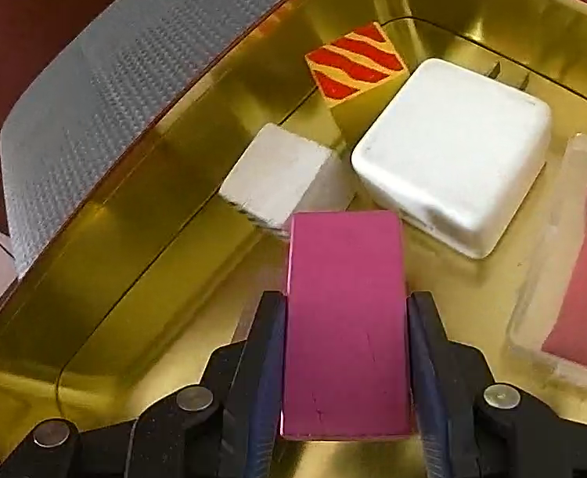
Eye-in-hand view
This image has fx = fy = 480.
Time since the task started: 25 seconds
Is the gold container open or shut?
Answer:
Open
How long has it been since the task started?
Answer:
It has been 25 seconds since the task started.
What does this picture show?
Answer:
A black gripper is around a pink block in a shiny gold container that also holds a white plug adapter and some small blocks.
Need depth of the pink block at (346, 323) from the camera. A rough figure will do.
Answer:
Around 12 cm
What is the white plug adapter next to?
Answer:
It is next to a small block with a red and yellow striped face.
